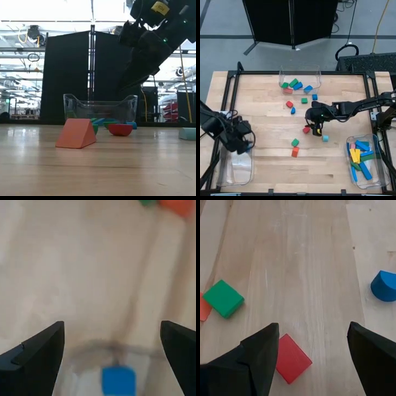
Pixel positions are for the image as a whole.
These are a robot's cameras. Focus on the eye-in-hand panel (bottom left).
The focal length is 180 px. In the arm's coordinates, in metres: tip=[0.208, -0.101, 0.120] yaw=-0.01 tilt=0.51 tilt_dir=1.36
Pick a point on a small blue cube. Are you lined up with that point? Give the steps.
Small blue cube: pixel (117, 380)
Going straight down, the gripper lands at: (91, 328)
Offset right in the picture ≈ 0.029 m
Offset up in the picture ≈ -0.059 m
Picture right, in the arm's axes = (cos(yaw), sin(yaw)) = (cos(-0.01), sin(-0.01)) = (1.000, -0.010)
Picture up, in the arm's axes = (-sin(yaw), cos(yaw)) = (0.010, 1.000)
Move = offset right · picture right + offset up · picture up = 0.029 · (1.000, -0.010) + (-0.059) · (0.010, 1.000) = (0.028, -0.059) m
Target = tip + move = (0.208, -0.101) + (0.028, -0.059) = (0.236, -0.160) m
Length of the move = √(0.028² + (-0.059)²) = 0.065 m
Lined up (within 0.02 m)? 0.065 ≥ 0.02, so no
